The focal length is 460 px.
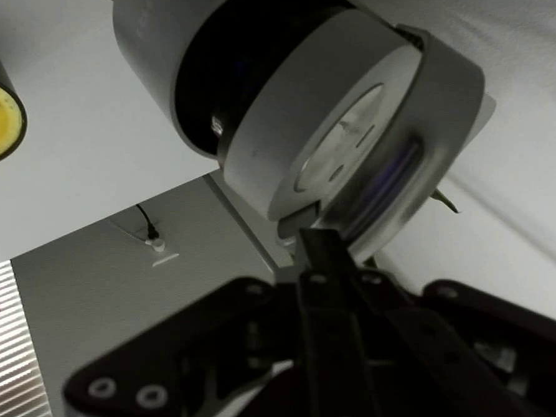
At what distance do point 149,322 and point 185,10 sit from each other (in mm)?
910

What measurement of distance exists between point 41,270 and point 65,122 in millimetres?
674

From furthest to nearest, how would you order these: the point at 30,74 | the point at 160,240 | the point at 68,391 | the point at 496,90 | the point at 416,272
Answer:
1. the point at 160,240
2. the point at 416,272
3. the point at 496,90
4. the point at 30,74
5. the point at 68,391

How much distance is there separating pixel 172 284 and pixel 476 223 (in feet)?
2.154

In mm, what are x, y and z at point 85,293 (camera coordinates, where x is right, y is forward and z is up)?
(-449, 1031, -198)

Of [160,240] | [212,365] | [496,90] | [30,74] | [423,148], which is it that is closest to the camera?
[212,365]

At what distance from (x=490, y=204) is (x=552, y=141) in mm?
134

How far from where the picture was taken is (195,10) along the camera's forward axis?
0.674ft

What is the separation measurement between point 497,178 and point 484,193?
0.034 metres

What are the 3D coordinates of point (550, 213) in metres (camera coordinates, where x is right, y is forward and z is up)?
(0.358, 0.638, -0.007)

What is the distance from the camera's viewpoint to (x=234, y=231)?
1.130 meters

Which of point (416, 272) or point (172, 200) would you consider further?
point (172, 200)

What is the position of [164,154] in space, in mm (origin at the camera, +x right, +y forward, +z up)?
(-159, 629, 76)

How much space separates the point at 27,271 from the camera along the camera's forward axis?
1048mm

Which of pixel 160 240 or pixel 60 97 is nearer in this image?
pixel 60 97

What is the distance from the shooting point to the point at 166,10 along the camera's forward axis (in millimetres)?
215

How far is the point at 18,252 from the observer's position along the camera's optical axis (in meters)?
0.603

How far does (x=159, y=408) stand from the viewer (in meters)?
0.085

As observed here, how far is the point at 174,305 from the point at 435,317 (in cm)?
98.9

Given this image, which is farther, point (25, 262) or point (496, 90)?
point (25, 262)

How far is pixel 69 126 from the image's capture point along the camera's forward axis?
518 mm

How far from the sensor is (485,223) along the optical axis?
2.395 ft

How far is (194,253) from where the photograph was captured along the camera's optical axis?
1.094 metres
